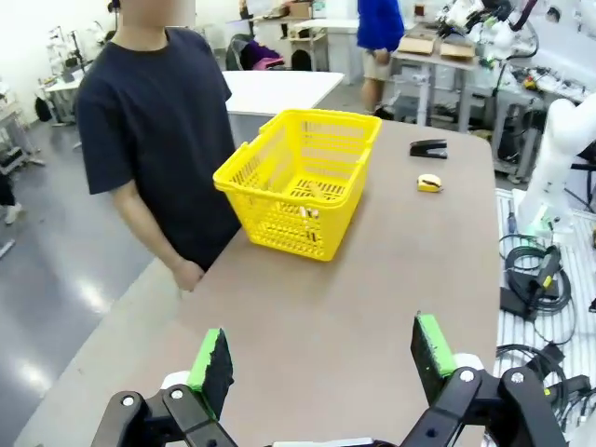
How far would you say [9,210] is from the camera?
2.60 metres

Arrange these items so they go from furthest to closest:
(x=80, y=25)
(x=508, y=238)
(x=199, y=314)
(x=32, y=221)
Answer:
(x=80, y=25) > (x=32, y=221) > (x=508, y=238) > (x=199, y=314)

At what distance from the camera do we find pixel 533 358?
1.902ft

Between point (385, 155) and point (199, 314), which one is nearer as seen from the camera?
point (199, 314)

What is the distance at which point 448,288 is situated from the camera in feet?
2.01

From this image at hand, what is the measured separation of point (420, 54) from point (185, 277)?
2.09 metres

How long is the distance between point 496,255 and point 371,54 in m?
2.17

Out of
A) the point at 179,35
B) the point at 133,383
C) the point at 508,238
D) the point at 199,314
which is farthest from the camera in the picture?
the point at 508,238

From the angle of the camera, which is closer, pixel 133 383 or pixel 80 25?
pixel 133 383

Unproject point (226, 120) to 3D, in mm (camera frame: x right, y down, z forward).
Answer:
(-189, -288, 868)

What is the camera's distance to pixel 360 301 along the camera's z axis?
61.5cm

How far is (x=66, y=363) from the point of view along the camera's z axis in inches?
57.93

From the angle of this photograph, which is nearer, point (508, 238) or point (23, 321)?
point (508, 238)

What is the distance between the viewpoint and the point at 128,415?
0.08 m

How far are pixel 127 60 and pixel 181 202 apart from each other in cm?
37.1

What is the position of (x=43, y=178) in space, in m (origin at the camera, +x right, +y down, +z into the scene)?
(-2.929, -0.564, 3.088)

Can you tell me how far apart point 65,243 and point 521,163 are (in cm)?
363.5

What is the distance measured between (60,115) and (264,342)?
533.6 centimetres

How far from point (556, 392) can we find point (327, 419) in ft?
1.67

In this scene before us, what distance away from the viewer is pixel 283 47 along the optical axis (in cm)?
410.1

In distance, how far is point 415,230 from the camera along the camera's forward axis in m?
0.74

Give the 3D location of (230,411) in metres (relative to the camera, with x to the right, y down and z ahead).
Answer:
(-0.107, 0.296, 0.480)

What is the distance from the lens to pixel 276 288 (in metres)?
0.66
